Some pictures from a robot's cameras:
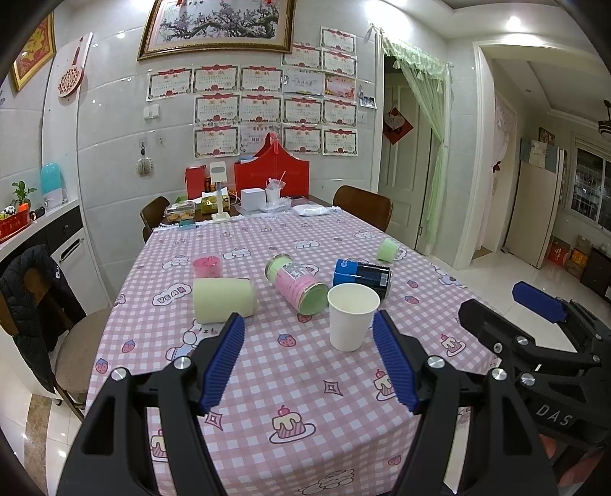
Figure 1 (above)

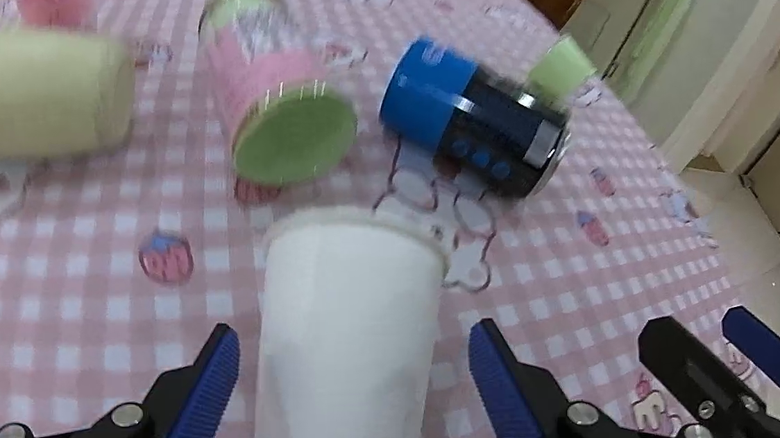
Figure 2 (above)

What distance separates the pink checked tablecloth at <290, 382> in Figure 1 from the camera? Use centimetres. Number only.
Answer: 28.5
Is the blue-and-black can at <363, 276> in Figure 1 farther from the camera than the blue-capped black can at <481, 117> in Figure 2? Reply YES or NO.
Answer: YES
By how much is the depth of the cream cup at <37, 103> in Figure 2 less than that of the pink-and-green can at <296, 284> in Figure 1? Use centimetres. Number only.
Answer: 23.2
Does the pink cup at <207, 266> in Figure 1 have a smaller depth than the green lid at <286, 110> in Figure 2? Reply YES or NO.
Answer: NO
